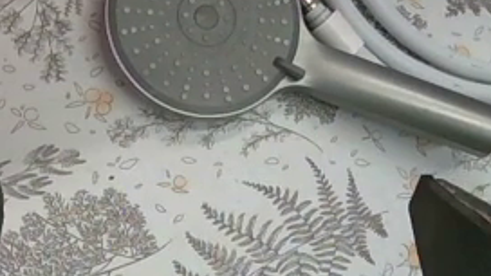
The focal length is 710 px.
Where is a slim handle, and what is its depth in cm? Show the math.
Position in the image: (342, 80)
Edges: (395, 123), (412, 78)
Apparent size = sqrt((412 - 395)^2 + (123 - 78)^2) = 48 px
Physical size ≈ 3.0 cm
Depth = focal length * physical size / apparent size = 710 * 3.0 / 48 = 44.4 cm
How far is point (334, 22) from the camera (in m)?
0.44
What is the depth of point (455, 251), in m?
0.12
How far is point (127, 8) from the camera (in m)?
0.40
